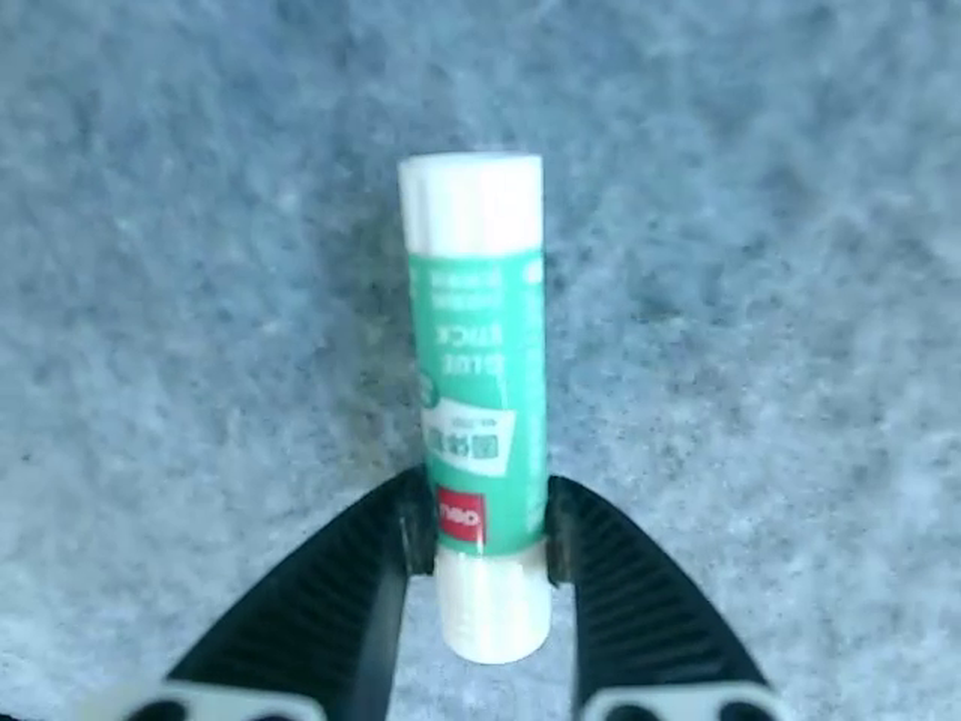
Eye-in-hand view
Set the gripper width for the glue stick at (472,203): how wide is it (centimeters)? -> 2.0 centimeters
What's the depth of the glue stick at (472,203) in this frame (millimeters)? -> 92 millimeters
